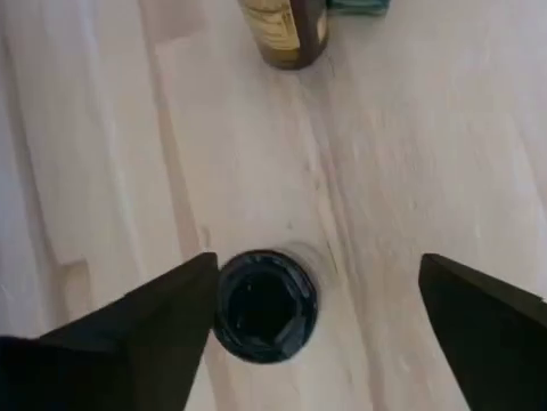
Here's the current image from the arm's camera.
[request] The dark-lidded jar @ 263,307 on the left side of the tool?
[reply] yep
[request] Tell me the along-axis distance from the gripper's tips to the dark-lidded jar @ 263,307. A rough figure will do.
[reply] ~1 inch
